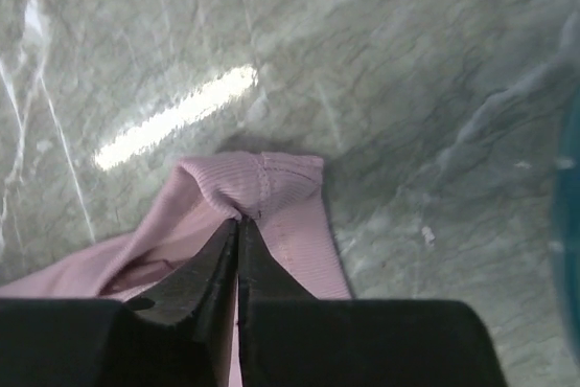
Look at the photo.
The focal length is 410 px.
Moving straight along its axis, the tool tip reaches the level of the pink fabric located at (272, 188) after 1.9cm.
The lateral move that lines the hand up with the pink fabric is 1.2cm right.
